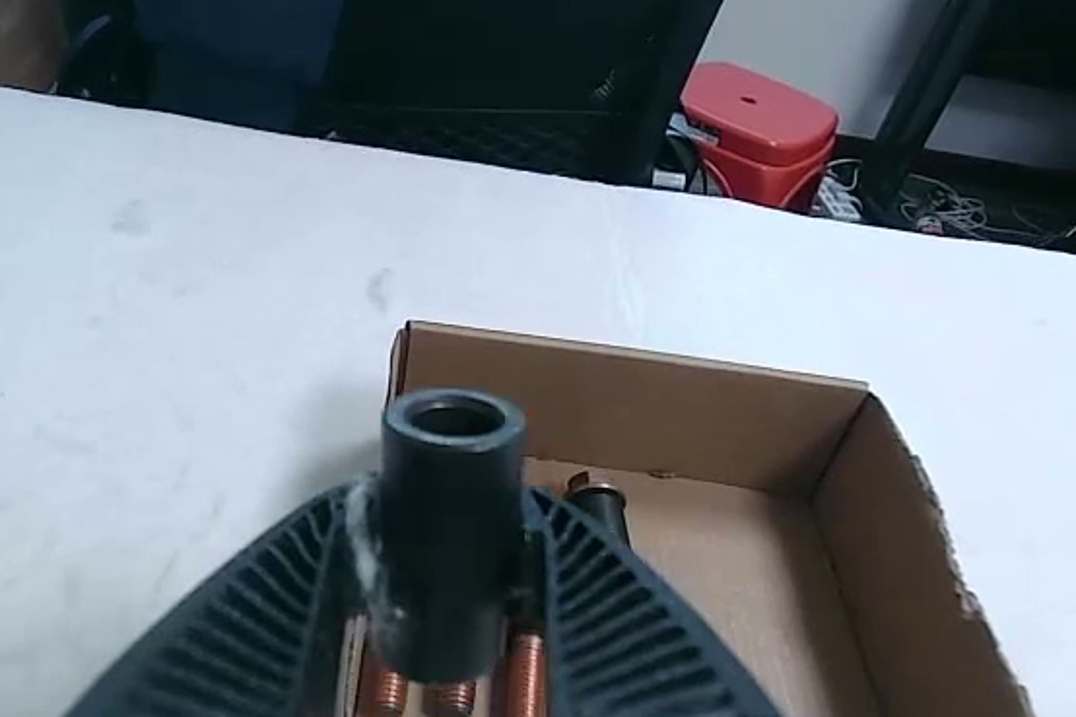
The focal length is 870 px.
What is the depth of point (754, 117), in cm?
142.9
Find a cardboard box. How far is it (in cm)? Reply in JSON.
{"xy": [783, 506], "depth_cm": 31.4}
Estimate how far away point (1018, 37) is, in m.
1.952
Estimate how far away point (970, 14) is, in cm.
192.9
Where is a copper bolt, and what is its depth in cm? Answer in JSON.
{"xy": [447, 702], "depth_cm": 22.7}
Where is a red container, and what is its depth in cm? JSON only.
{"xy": [762, 133], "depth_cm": 138.3}
